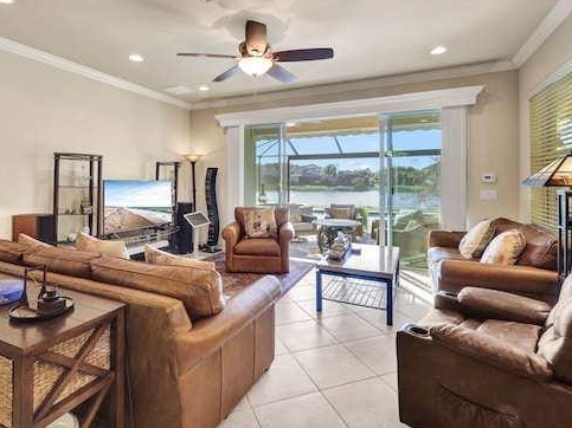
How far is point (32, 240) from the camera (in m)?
2.236
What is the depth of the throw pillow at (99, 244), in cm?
225.9
